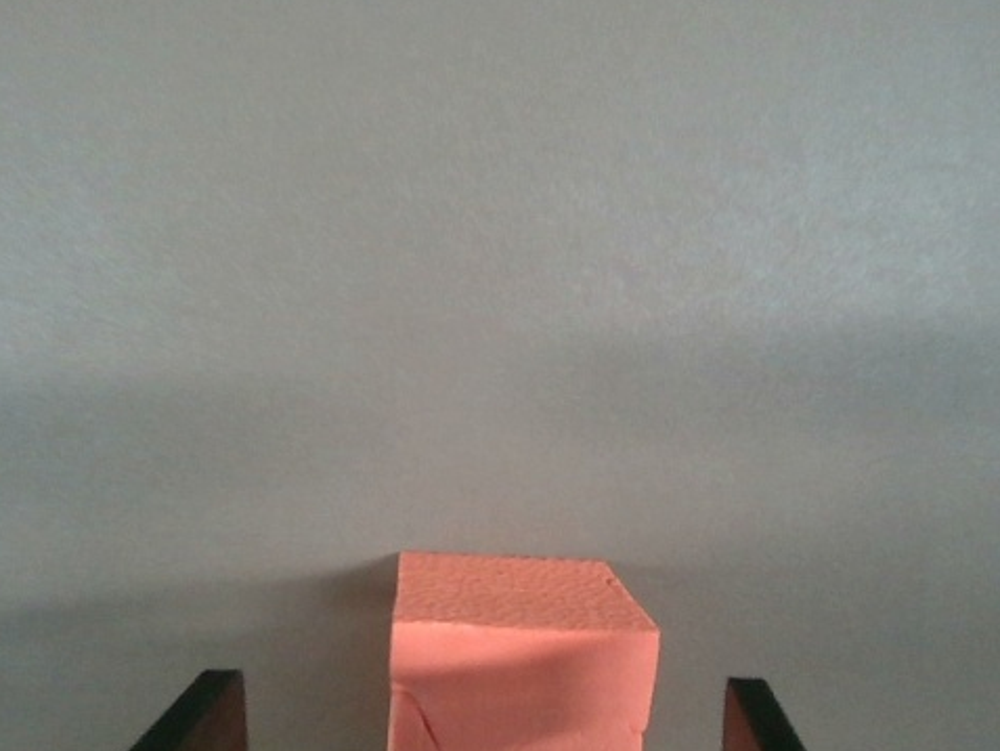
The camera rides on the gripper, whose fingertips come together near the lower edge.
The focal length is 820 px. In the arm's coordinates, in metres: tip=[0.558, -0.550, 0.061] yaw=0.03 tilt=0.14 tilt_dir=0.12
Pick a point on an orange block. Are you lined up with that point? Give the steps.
Orange block: at (520, 724)
Spot straight below the gripper: (484, 711)
Gap right in the image ≈ 0.008 m
Gap up in the image ≈ -0.003 m
Image right, in the arm's axes = (cos(yaw), sin(yaw)) = (cos(0.03), sin(0.03)) = (1.000, 0.030)
Image up, in the arm's axes = (-sin(yaw), cos(yaw)) = (-0.030, 1.000)
Move = gap right * image right + gap up * image up = 0.008 * (1.000, 0.030) + (-0.003) * (-0.030, 1.000) = (0.008, -0.003) m
Target = tip + move = (0.558, -0.550) + (0.008, -0.003) = (0.566, -0.553) m
Length of the move = sqrt(0.008^2 + (-0.003)^2) = 0.009 m
Lined up (within 0.02 m)? 0.009 < 0.02, so yes
